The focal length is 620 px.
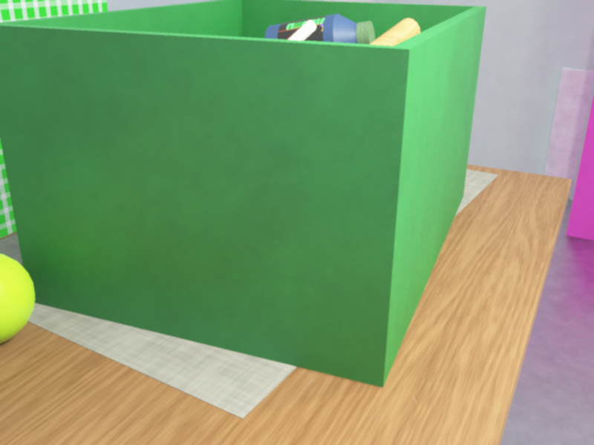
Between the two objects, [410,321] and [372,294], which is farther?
[410,321]

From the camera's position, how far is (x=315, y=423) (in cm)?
38.5

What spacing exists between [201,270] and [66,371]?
116mm

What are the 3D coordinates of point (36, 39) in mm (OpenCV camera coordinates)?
(-175, -123, 419)

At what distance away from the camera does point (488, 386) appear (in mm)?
420

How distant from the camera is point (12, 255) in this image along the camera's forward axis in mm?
596

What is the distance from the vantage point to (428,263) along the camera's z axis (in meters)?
0.545

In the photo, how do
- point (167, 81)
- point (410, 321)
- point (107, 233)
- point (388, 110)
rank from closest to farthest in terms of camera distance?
point (388, 110), point (167, 81), point (107, 233), point (410, 321)

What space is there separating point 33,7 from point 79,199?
63.4 centimetres

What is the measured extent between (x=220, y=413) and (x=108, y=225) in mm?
160

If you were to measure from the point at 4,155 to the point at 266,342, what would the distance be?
0.791 feet

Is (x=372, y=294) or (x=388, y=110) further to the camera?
(x=372, y=294)

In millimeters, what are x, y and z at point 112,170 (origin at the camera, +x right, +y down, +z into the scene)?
(-129, -36, 435)

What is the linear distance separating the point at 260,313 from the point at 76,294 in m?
0.162

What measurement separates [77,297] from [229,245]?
0.503ft

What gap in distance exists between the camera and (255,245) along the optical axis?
0.413 m

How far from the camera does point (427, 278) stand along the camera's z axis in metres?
0.551

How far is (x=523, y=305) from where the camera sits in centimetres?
52.1

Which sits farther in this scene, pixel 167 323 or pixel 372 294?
pixel 167 323

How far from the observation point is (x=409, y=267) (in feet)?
1.461

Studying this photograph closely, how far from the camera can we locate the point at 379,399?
407mm

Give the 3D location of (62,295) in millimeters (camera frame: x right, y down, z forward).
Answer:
(-187, 59, 499)

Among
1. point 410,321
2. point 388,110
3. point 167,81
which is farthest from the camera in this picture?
point 410,321
